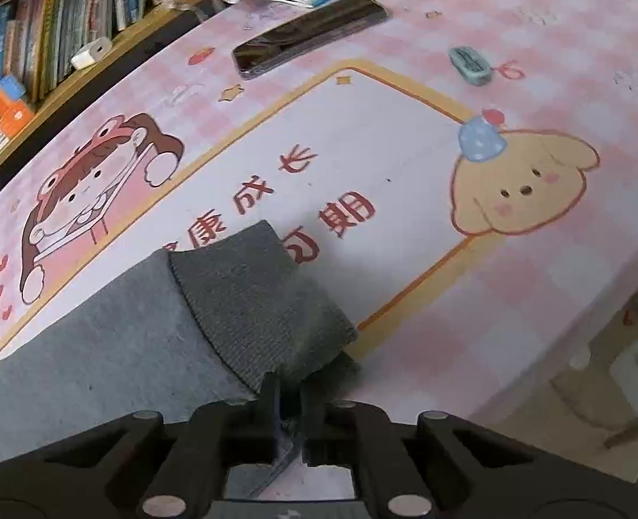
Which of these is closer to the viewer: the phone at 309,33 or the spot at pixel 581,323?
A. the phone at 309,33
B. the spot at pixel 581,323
B
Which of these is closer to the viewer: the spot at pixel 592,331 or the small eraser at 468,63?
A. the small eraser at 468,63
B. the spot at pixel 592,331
B
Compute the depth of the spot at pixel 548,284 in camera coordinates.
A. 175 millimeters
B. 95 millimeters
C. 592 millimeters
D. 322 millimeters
A
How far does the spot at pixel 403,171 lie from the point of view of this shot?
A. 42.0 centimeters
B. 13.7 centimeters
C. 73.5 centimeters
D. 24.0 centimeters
D
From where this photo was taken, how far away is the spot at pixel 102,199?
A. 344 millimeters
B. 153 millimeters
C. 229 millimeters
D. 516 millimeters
A
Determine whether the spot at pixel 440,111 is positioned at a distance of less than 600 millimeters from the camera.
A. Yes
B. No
A
